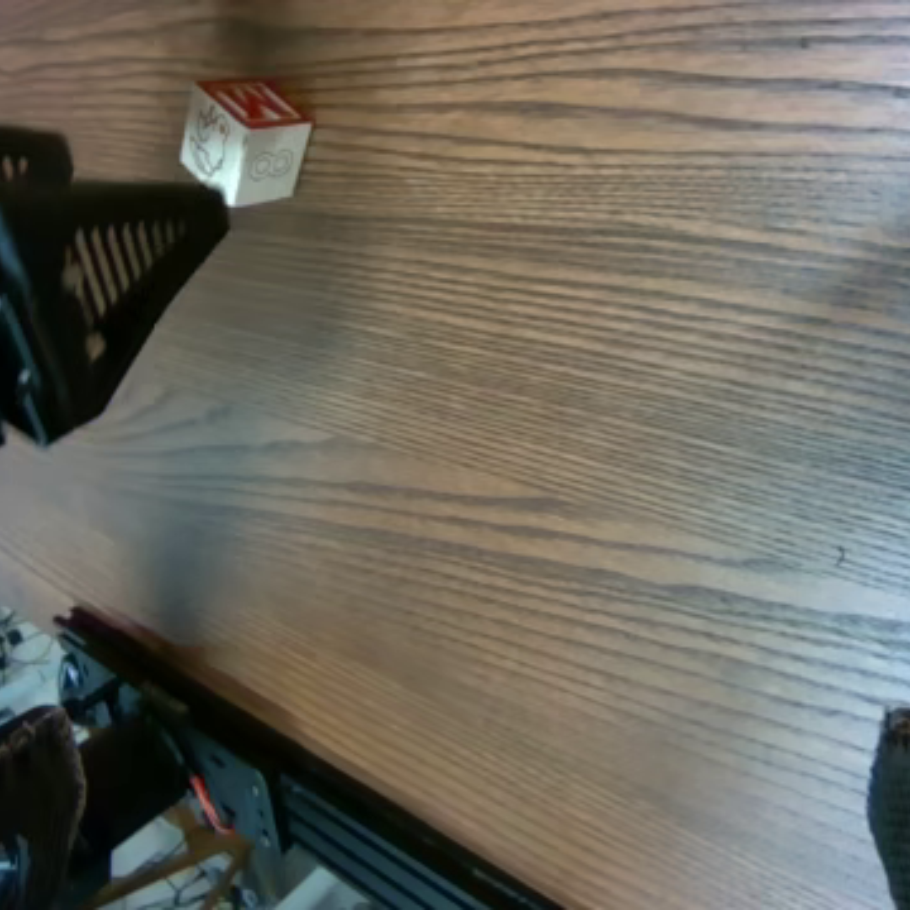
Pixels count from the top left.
check: width of the red-faced cube < 2 in? (Y/N) -> Y.
Estimate the camera's range to the red-faced cube. [inches] Reply in plain English. -> Looking through the camera, the red-faced cube is about 10.5 in away.
